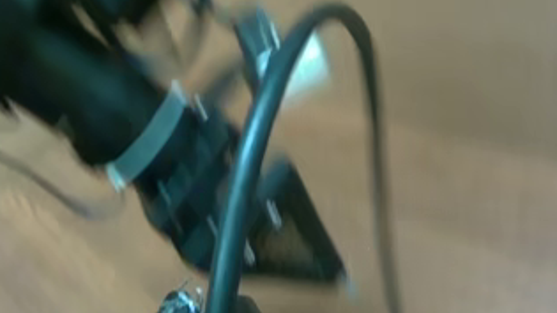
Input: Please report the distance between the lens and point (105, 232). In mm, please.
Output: 742
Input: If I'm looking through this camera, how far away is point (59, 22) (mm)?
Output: 263
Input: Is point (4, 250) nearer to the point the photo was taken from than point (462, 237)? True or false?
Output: false
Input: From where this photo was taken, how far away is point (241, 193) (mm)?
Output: 90
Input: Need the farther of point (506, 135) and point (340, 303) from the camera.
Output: point (506, 135)
